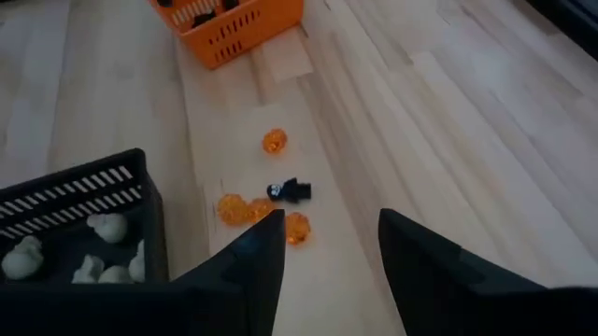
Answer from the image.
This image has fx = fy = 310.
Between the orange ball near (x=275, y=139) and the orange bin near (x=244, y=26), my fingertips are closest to the orange ball.
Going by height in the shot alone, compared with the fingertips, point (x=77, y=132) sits higher.
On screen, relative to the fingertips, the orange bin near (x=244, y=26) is higher.
